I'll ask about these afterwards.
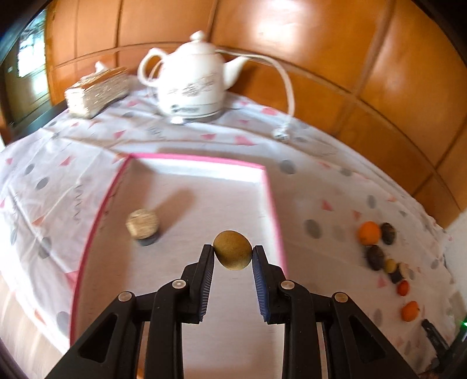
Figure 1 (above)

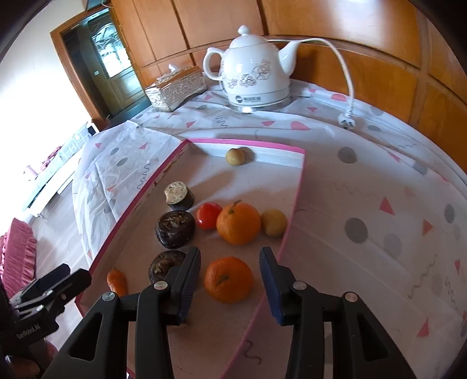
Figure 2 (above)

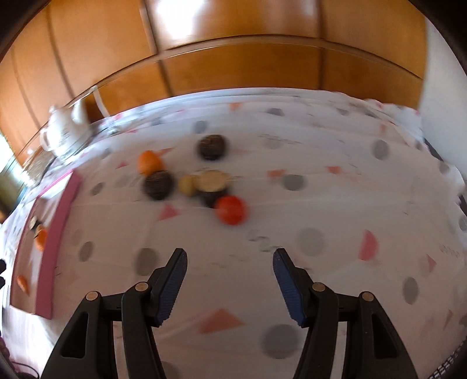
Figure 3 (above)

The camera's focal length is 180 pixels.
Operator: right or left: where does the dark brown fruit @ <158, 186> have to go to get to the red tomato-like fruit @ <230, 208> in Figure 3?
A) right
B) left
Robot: A
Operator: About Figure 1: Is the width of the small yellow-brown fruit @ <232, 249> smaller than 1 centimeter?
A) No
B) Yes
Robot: A
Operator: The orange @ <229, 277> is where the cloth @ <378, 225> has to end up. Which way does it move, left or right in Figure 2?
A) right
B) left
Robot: B
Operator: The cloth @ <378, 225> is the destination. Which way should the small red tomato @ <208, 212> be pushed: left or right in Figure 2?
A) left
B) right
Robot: B
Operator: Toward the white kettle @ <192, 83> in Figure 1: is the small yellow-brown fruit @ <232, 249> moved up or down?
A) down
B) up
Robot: B
